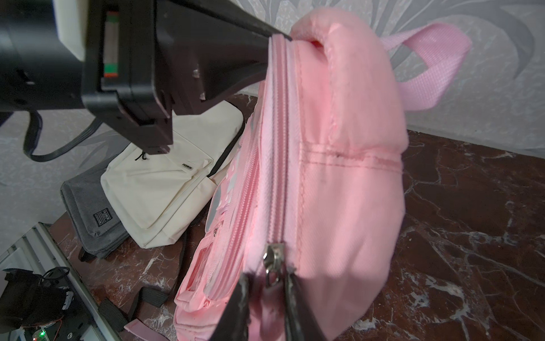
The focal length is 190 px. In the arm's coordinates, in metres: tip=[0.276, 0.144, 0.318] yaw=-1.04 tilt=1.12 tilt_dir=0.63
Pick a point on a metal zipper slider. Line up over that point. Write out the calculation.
Metal zipper slider: pixel (273, 257)
Going straight down, the gripper lands at: (267, 281)
Offset right in the image ≈ 0.008 m
Offset up in the image ≈ 0.004 m
Image right, in the arm's axes = (cos(yaw), sin(yaw)) = (cos(-1.04), sin(-1.04)) = (0.506, -0.862)
Image up, in the arm's axes = (-sin(yaw), cos(yaw)) = (0.862, 0.506)
Move = offset right * image right + offset up * image up = 0.008 * (0.506, -0.862) + 0.004 * (0.862, 0.506) = (0.007, -0.005) m
New position = tip + move = (0.276, 0.144) + (0.007, -0.005) = (0.283, 0.139) m
Distance to move = sqrt(0.007^2 + (-0.005)^2) = 0.009 m
Lined up to begin with (within 0.02 m)? 0.009 < 0.02, so yes
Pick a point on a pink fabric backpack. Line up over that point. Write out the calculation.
Pink fabric backpack: pixel (309, 192)
Going straight down, the gripper lands at: (267, 281)
Offset right in the image ≈ 0.025 m
Offset up in the image ≈ 0.026 m
Image right, in the arm's axes = (cos(yaw), sin(yaw)) = (cos(-1.04), sin(-1.04)) = (0.506, -0.862)
Image up, in the arm's axes = (-sin(yaw), cos(yaw)) = (0.862, 0.506)
Move = offset right * image right + offset up * image up = 0.025 * (0.506, -0.862) + 0.026 * (0.862, 0.506) = (0.035, -0.008) m
New position = tip + move = (0.276, 0.144) + (0.035, -0.008) = (0.311, 0.136) m
Distance to move = sqrt(0.035^2 + (-0.008)^2) = 0.036 m
Lined up to begin with (within 0.02 m)? 0.036 >= 0.02, so no
